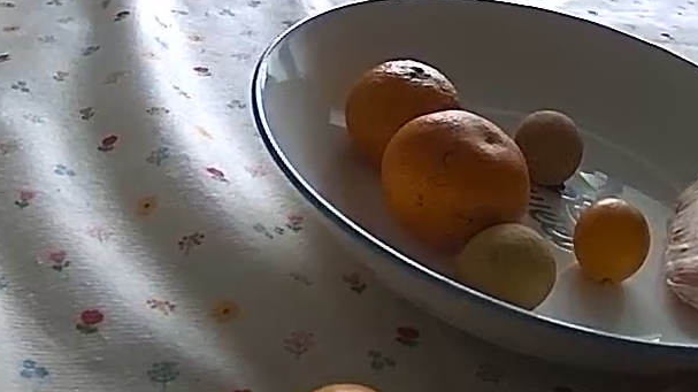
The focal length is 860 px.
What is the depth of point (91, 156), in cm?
28.0
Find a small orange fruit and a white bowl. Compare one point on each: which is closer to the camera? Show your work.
Small orange fruit: pixel (613, 229), depth ≈ 25.0 cm
White bowl: pixel (657, 121), depth ≈ 32.7 cm
Depths: 25.0 < 32.7
Closer: small orange fruit
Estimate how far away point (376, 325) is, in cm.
23.1
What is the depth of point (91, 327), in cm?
21.5
